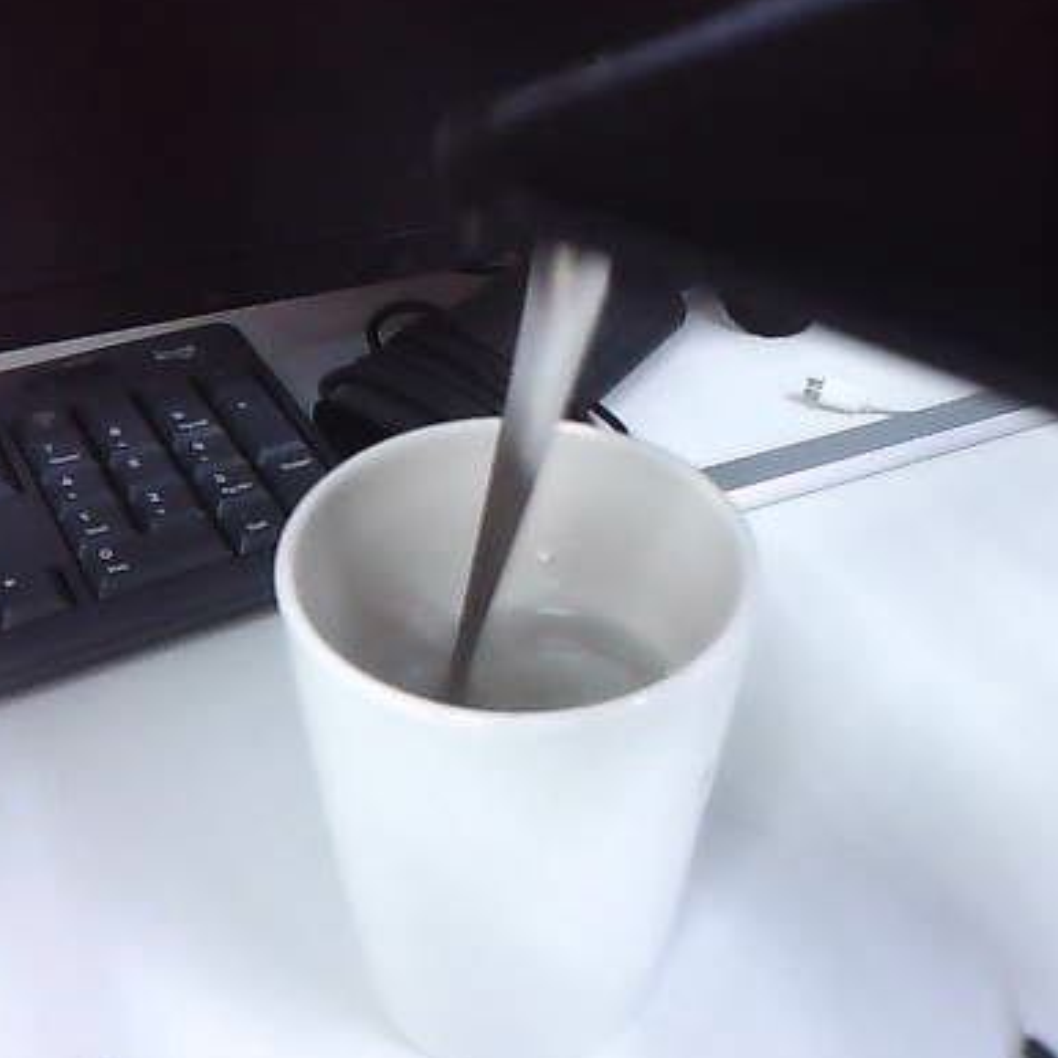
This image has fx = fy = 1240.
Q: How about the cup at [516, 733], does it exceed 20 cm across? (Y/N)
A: N
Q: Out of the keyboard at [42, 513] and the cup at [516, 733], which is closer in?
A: The cup
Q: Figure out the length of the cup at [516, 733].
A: 13.4 cm
